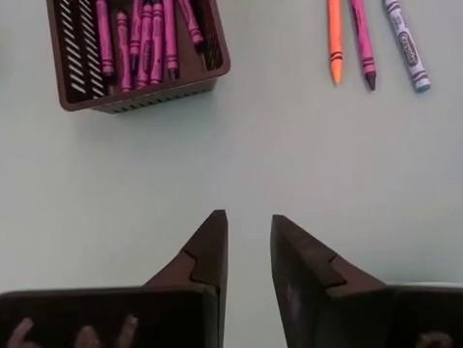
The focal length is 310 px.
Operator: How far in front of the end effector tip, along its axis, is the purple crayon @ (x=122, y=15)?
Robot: 7.5 inches
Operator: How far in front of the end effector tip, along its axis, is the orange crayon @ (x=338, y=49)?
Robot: 6.4 inches
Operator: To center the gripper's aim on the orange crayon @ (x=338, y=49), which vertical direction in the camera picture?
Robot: up
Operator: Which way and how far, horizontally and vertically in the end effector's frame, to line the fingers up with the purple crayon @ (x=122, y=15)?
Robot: left 3.7 inches, up 3.6 inches
